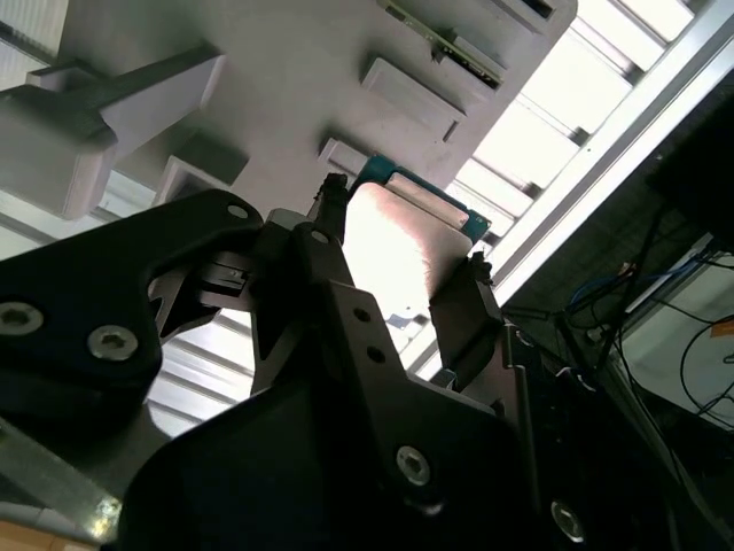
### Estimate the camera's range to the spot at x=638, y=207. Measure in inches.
46.7 inches.

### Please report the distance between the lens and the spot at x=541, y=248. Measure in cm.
30.2 centimetres.

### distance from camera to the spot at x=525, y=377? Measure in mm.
97 millimetres.

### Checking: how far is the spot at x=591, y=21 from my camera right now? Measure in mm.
229 millimetres.

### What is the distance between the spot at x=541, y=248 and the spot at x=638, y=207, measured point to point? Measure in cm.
108.2 centimetres.

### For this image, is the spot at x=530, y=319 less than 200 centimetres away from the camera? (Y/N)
Y.

